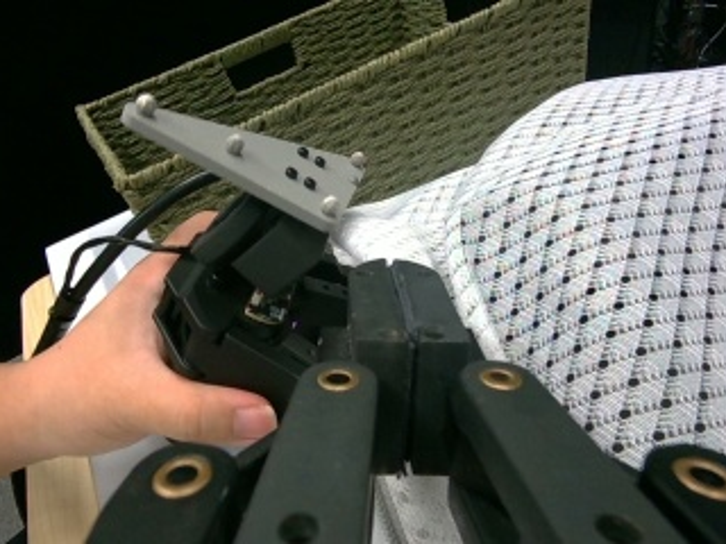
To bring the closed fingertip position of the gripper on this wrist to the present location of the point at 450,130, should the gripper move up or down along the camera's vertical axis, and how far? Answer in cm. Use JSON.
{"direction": "up", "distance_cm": 11.3}

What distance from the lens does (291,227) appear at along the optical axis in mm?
164

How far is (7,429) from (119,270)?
0.261 meters

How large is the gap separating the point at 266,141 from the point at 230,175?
31 mm

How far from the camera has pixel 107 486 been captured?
266 millimetres

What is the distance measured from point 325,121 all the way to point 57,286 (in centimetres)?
31.5

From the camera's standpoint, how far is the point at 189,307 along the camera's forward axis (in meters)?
0.171

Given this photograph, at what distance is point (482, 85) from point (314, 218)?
27.2 centimetres

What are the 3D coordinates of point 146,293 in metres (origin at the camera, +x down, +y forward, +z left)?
(0.009, 0.198, 0.088)

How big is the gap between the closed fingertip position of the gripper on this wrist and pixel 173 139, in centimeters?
8.0

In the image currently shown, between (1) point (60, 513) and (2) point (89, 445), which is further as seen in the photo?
(1) point (60, 513)

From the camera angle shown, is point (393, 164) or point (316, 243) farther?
point (393, 164)

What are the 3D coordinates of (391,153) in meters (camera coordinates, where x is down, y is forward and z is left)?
(-0.085, 0.352, -0.020)

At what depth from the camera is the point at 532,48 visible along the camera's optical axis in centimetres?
38.5

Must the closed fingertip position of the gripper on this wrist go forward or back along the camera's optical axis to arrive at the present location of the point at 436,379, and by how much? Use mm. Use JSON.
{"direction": "back", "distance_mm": 33}

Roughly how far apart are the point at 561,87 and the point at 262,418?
380 mm

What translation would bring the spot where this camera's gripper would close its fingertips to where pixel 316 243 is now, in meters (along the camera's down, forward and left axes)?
(-0.016, 0.055, 0.021)

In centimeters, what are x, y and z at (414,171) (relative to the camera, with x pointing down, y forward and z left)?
(-7.6, 37.1, -3.8)

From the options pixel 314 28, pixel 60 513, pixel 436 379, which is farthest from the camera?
pixel 314 28

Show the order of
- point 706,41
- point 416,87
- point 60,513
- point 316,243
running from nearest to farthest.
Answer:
point 316,243
point 60,513
point 416,87
point 706,41

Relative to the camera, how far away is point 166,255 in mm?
206

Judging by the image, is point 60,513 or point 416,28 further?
point 416,28

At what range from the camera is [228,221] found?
0.164m

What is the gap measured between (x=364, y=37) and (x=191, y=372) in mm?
507

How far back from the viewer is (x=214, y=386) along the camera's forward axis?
0.579 ft

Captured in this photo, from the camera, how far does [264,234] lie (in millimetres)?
169

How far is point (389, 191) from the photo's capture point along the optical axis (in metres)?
0.364
